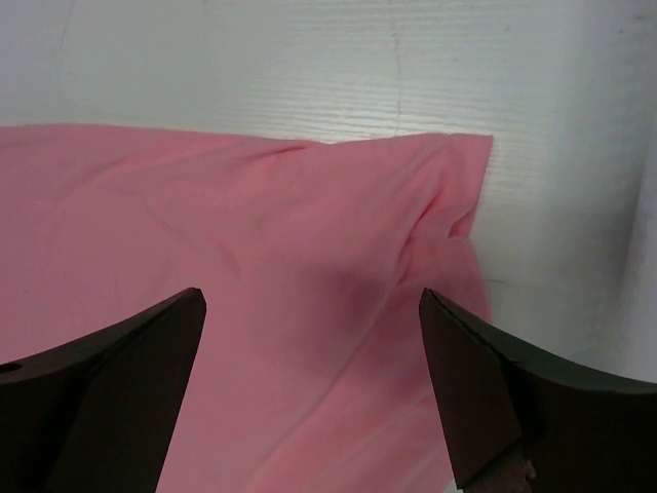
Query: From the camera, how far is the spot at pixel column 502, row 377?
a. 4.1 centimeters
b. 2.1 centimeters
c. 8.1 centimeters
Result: c
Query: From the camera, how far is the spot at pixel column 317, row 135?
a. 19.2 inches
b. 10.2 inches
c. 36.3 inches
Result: b
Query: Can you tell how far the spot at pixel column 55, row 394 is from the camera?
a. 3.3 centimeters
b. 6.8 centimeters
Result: b
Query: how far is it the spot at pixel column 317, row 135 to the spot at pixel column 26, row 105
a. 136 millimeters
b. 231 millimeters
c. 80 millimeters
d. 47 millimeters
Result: b
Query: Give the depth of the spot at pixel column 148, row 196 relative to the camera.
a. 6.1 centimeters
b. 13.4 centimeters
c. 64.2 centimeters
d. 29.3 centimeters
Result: d
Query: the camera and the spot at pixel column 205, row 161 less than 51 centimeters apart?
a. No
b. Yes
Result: b
